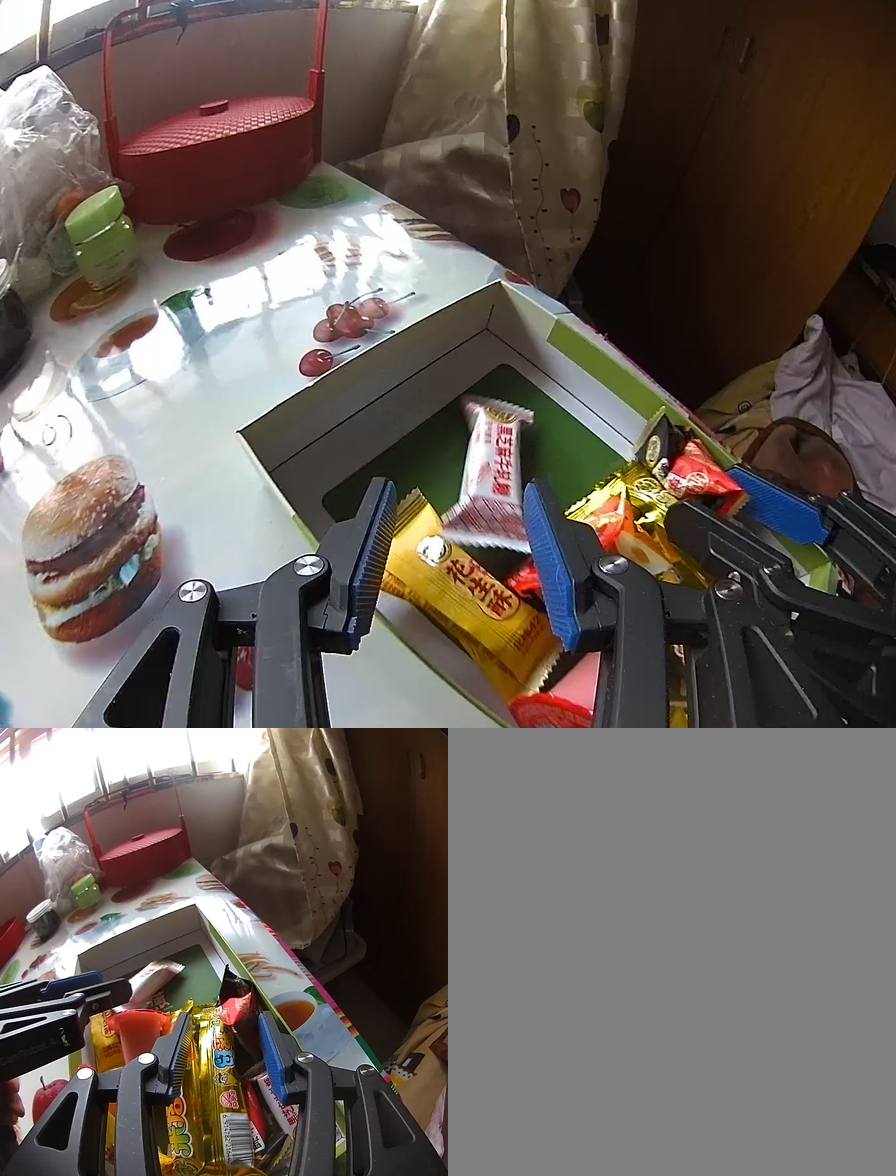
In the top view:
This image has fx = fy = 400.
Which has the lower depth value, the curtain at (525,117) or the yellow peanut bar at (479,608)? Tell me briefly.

The yellow peanut bar is closer to the camera.

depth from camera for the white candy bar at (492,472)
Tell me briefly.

Its depth is about 0.143m.

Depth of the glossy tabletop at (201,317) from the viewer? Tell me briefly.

Approximately 0.205m.

